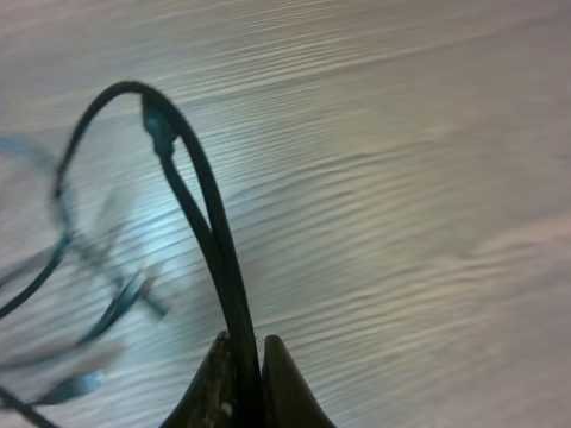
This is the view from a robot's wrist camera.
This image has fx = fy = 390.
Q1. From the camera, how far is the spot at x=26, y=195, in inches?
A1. About 12.2 in

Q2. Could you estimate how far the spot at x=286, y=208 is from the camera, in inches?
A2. About 14.0 in

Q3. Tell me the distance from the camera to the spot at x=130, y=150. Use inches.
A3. About 13.0 in

